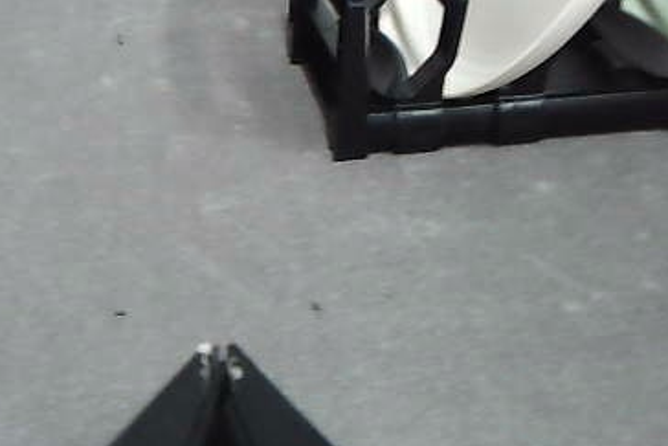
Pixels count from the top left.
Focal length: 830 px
forward reach from fingertips to the rack at (619, 76)	30.6 centimeters
fingertip-to-rack at (619, 76) lateral offset	right: 20.3 centimeters
